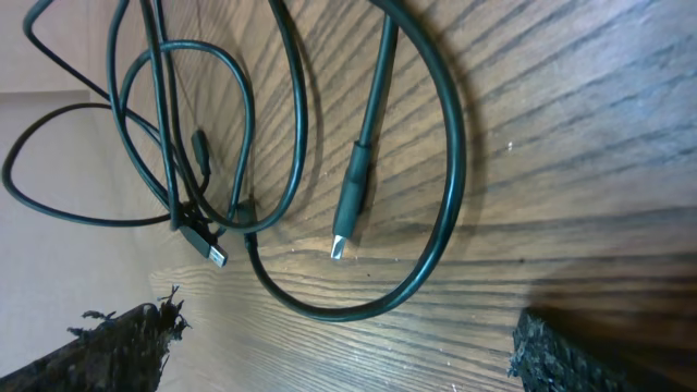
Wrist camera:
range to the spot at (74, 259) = 688 mm
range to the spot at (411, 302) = 136 mm
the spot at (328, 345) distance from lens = 198 mm
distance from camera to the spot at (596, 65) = 73 mm
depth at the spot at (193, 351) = 550 mm
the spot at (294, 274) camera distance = 207 mm
